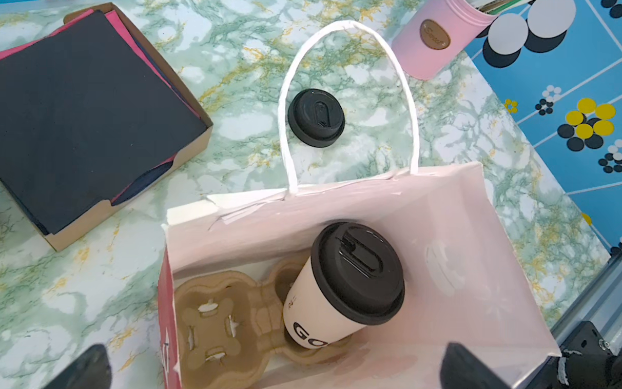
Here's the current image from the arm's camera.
### How far is the spot at 361,16 beyond the spot at 5,92 as seen from the camera?
[A] 36.8 cm
[B] 19.0 cm
[A] 36.8 cm

### What's the distance from my viewpoint to the spot at 472,18?
[A] 57.1 cm
[B] 248.3 cm
[C] 119.0 cm
[A] 57.1 cm

### Which would the camera see as farther away: the spot at 518,123 or the spot at 295,8?
[A] the spot at 295,8
[B] the spot at 518,123
[B] the spot at 518,123

### Calculate the distance from the spot at 361,16 to the spot at 295,8.
[A] 14.7 cm
[B] 26.3 cm
[A] 14.7 cm

### What's the distance from my viewpoint to the spot at 402,146?
[A] 61.7 cm
[B] 90.9 cm
[A] 61.7 cm

### In this picture, how far from the camera is the spot at 42,380?
[A] 31.1 cm
[B] 60.1 cm
[A] 31.1 cm

